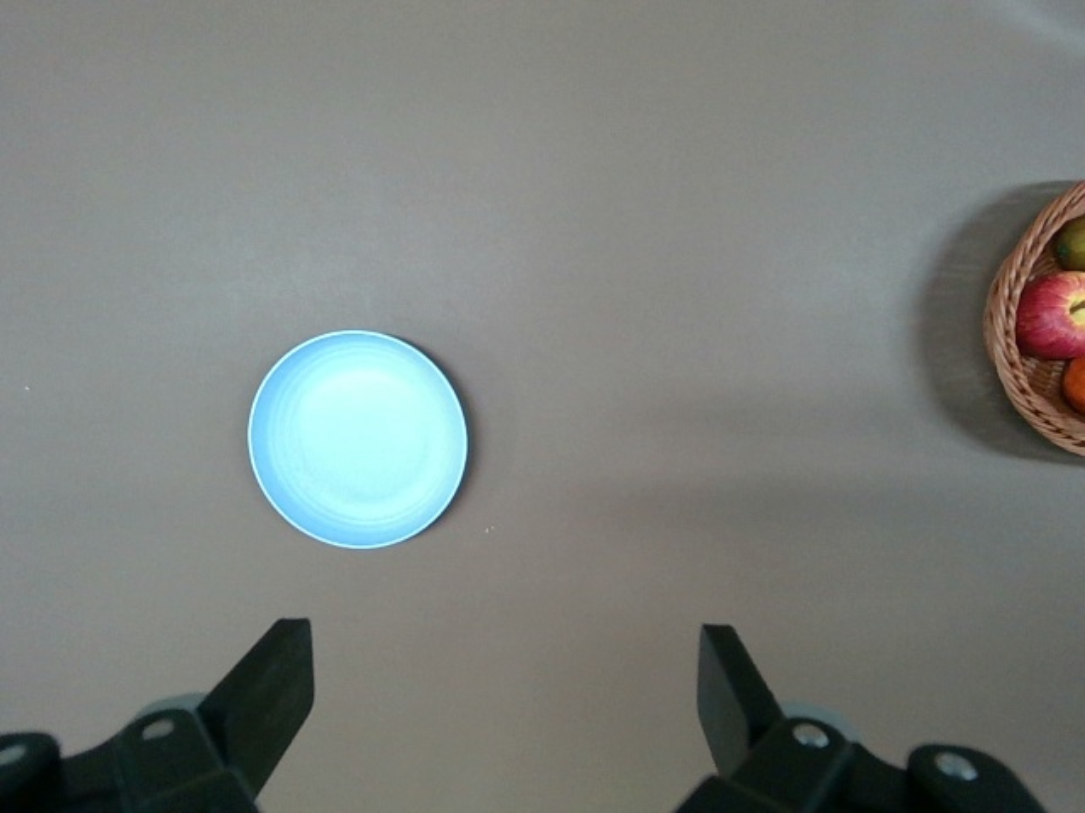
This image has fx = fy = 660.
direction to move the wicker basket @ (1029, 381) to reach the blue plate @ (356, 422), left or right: left
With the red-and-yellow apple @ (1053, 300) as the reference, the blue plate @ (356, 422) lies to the left in the picture.
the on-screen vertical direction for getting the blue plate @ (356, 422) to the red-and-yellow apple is up
